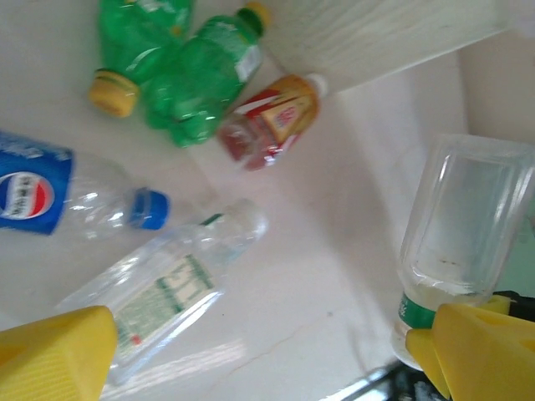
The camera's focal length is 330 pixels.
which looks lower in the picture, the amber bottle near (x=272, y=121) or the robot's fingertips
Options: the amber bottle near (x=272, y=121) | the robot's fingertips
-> the robot's fingertips
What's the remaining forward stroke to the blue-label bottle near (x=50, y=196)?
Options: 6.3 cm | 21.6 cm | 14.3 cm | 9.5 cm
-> 9.5 cm
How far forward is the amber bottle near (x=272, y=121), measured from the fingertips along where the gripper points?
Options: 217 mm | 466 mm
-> 217 mm
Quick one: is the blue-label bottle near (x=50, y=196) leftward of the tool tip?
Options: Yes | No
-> Yes
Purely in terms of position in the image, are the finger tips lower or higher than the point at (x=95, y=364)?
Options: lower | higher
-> higher
